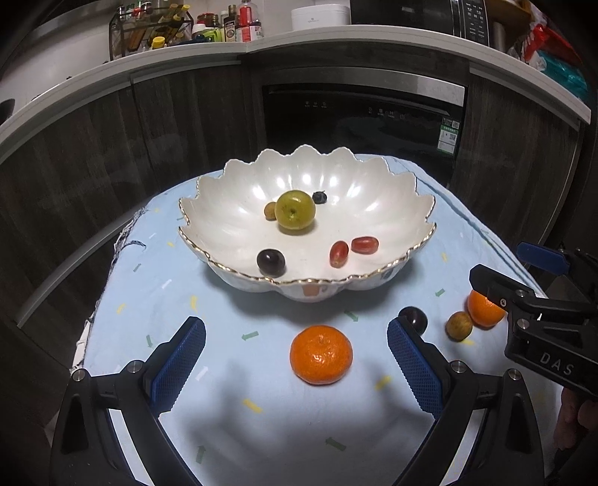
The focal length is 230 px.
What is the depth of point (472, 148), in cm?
35.6
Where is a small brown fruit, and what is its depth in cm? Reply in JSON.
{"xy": [269, 211], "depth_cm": 28.9}
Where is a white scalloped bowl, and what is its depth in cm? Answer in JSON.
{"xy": [422, 209], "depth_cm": 21.9}
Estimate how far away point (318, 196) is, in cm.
31.7
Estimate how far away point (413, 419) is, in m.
0.12
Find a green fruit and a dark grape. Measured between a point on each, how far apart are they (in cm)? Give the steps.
Green fruit: at (295, 209), depth ≈ 25.1 cm
Dark grape: at (270, 261), depth ≈ 21.3 cm
Offset across the image ≈ 6.1 cm
Depth offset = 25.1 − 21.3 = 3.8 cm
Total distance = √(offset across the image² + depth offset²) = √(6.1² + 3.8²) = 7.2 cm
